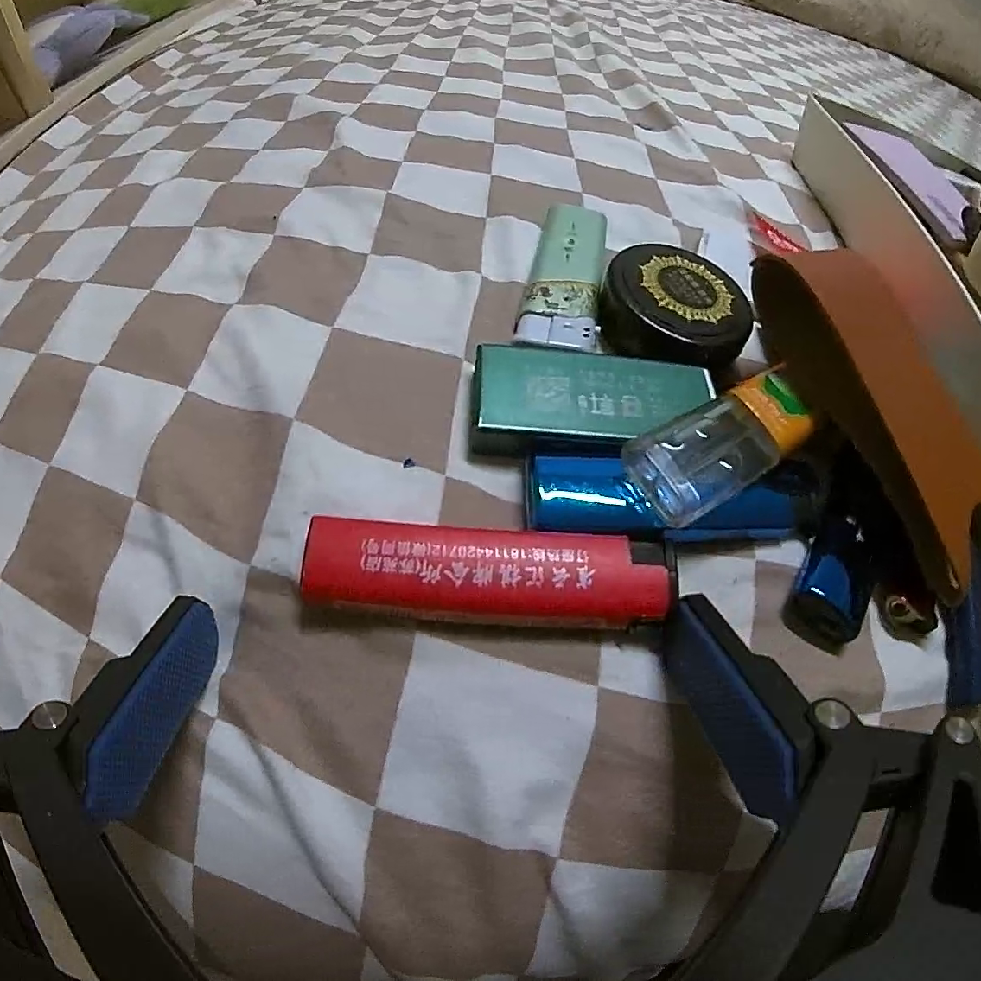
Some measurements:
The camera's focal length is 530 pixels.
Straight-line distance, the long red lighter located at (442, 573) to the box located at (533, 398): 5.0 centimetres.
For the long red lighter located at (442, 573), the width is 1.8 centimetres.
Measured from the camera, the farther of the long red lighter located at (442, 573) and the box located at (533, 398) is the box.
